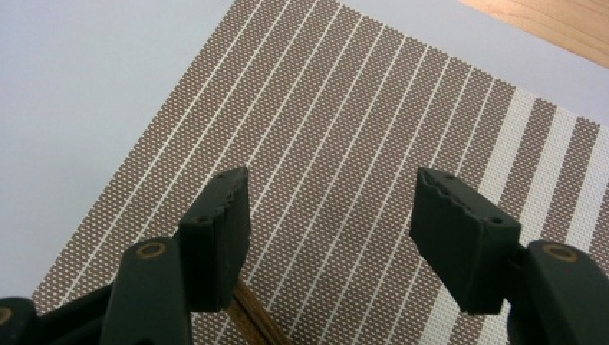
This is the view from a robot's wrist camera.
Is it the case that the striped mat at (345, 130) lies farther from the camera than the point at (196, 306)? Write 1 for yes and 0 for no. 1
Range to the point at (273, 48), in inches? 6in.
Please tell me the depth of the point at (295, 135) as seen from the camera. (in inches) 6in.
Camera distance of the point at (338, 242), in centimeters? 14cm.
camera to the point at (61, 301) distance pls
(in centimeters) 13cm.
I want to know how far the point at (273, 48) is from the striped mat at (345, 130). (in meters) 0.06m.
